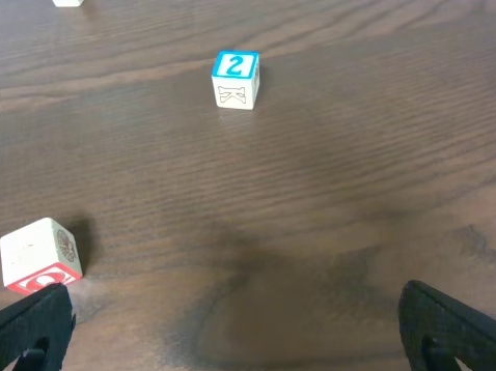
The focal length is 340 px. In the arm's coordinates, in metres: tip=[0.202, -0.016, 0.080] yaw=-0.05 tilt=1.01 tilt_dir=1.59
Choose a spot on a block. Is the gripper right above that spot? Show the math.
Block: at (40, 263)
Spot straight below the gripper: (251, 350)
Error right in the picture ≈ -0.109 m
Error up in the picture ≈ 0.039 m
Picture right, in the arm's axes = (cos(yaw), sin(yaw)) = (cos(-0.05), sin(-0.05)) = (0.999, -0.050)
Picture up, in the arm's axes = (-sin(yaw), cos(yaw)) = (0.050, 0.999)
Move = error right * picture right + error up * picture up = -0.109 * (0.999, -0.050) + 0.039 * (0.050, 0.999) = (-0.107, 0.044) m
Target = tip + move = (0.202, -0.016) + (-0.107, 0.044) = (0.095, 0.028) m
Length of the move = sqrt((-0.107)^2 + 0.044^2) = 0.116 m
Lined up (within 0.02 m)? 0.116 >= 0.02, so no
